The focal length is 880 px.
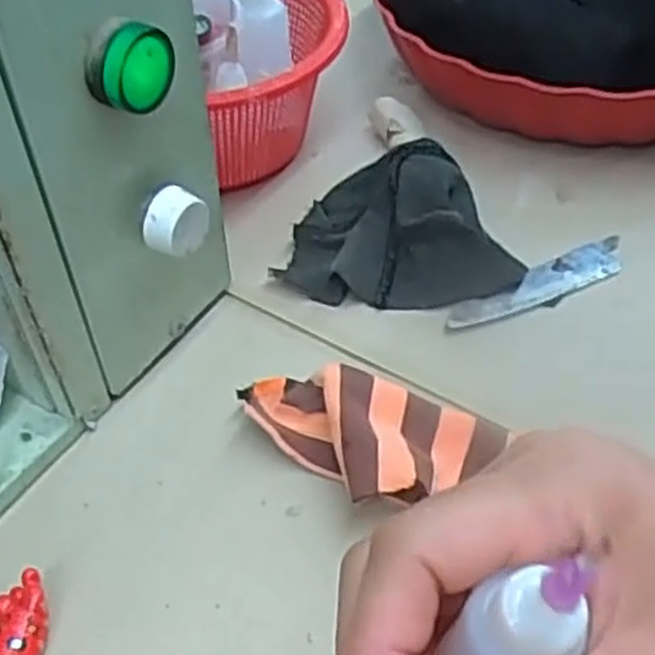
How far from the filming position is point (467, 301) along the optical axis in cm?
40.8

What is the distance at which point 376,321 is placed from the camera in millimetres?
411

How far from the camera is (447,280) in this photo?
0.410 m

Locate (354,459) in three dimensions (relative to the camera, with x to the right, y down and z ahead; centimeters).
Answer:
(1.0, 5.0, 32.8)

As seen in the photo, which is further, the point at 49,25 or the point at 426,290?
the point at 426,290

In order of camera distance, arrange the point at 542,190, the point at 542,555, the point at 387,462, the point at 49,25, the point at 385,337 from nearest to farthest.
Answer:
the point at 542,555, the point at 49,25, the point at 387,462, the point at 385,337, the point at 542,190

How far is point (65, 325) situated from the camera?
1.064 ft

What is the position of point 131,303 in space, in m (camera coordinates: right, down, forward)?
(-0.082, -0.010, 0.365)

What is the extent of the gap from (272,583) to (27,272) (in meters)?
0.142

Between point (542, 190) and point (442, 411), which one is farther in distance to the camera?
point (542, 190)

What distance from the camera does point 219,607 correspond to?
12.28 inches

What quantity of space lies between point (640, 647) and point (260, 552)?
0.181 m

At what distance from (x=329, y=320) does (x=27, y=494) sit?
154 mm

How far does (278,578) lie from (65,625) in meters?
0.079

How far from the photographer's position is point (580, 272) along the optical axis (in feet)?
1.407

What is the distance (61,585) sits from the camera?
0.316m

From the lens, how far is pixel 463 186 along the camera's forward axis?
414mm

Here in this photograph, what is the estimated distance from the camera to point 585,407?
39.2cm

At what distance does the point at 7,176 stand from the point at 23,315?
0.056 meters

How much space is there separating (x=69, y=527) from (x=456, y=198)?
0.734 ft

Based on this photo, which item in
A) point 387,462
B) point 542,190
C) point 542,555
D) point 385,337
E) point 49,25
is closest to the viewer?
point 542,555

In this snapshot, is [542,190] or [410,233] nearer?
[410,233]

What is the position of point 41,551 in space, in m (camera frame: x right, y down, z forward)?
(-0.109, 0.085, 0.325)
